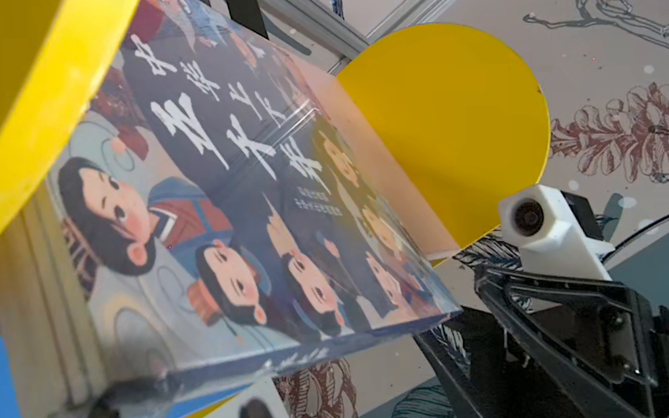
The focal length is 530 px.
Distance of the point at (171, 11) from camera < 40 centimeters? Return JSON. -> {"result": true}
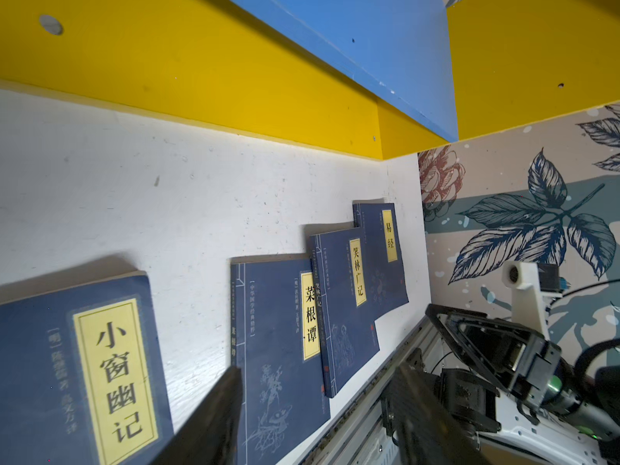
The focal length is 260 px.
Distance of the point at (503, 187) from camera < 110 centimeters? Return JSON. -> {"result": true}
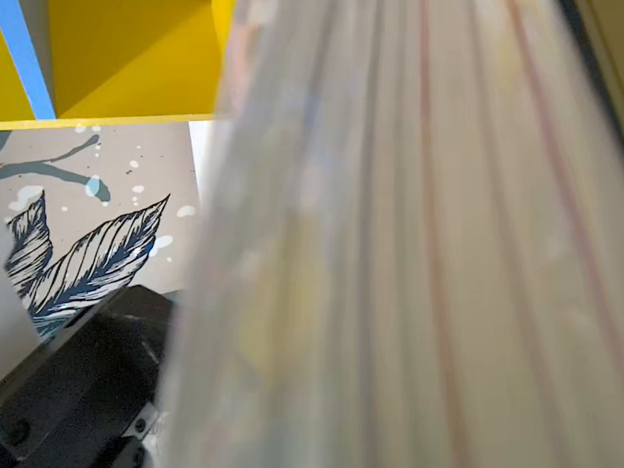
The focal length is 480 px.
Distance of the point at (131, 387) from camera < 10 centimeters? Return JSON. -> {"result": false}
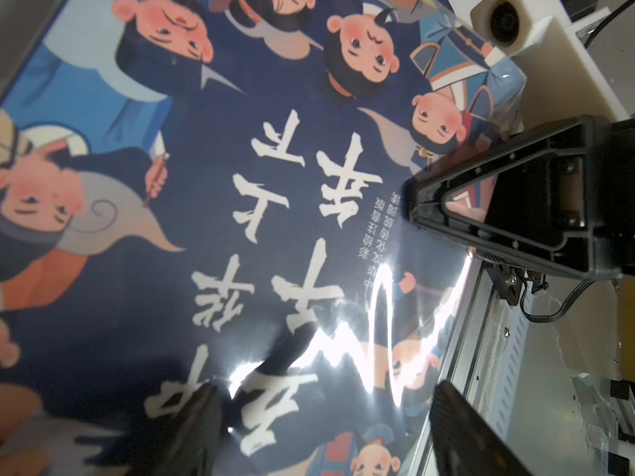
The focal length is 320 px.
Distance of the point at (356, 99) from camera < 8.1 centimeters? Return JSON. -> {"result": false}
